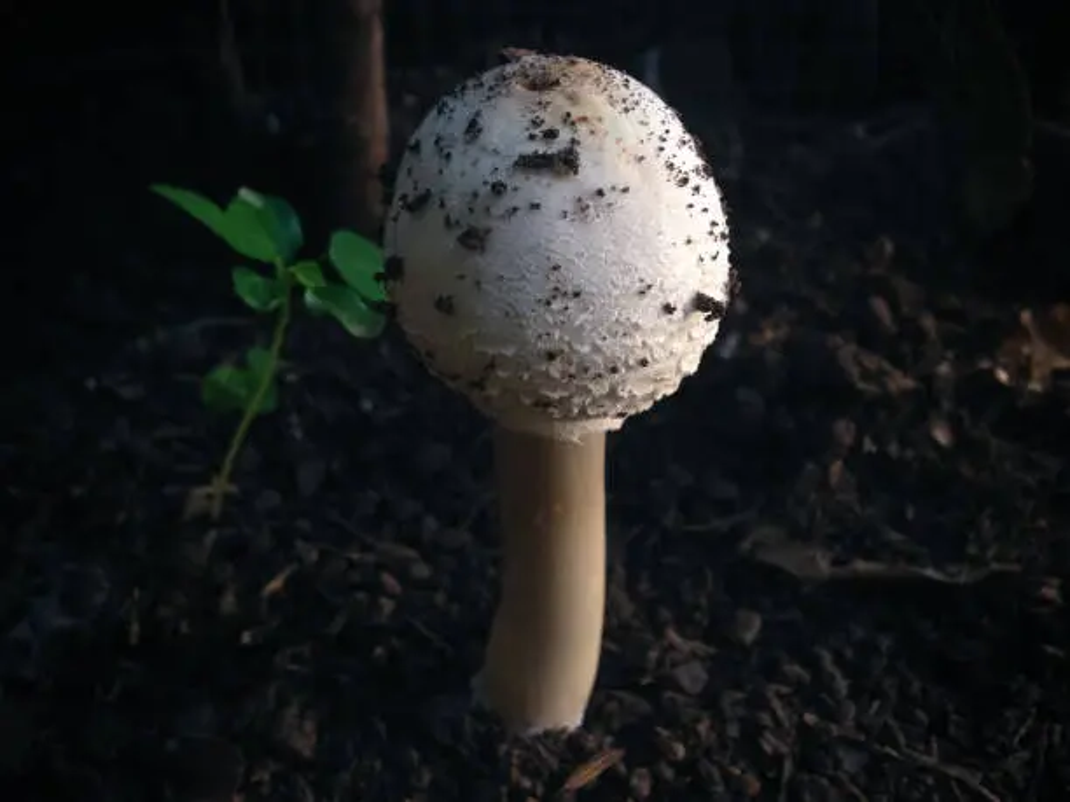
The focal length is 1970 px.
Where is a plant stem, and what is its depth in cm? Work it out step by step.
Location: (256, 399)
Endpoints: (212, 518), (289, 278)
Size in the image = sqrt((289 - 212)**2 + (518 - 278)**2) = 252 px
Actual size ~ 5.2 cm
Depth = focal length * actual size / size in the image = 1970 * 5.2 / 252 = 40.7 cm
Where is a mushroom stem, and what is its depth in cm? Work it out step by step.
Location: (548, 580)
Endpoints: (541, 731), (555, 441)
Size in the image = sqrt((555 - 541)**2 + (731 - 441)**2) = 290 px
Actual size ~ 5.3 cm
Depth = focal length * actual size / size in the image = 1970 * 5.3 / 290 = 36.0 cm
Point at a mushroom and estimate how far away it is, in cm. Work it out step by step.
Location: (553, 322)
Endpoints: (542, 731), (558, 60)
Size in the image = sqrt((558 - 542)**2 + (731 - 60)**2) = 671 px
Actual size ~ 10.5 cm
Depth = focal length * actual size / size in the image = 1970 * 10.5 / 671 = 30.8 cm
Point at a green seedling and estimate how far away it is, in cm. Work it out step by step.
Location: (277, 299)
Endpoints: (217, 516), (294, 212)
Size in the image = sqrt((294 - 217)**2 + (516 - 212)**2) = 314 px
Actual size ~ 6.0 cm
Depth = focal length * actual size / size in the image = 1970 * 6.0 / 314 = 37.6 cm
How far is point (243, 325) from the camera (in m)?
0.478
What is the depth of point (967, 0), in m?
0.424
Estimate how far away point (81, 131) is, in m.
0.478
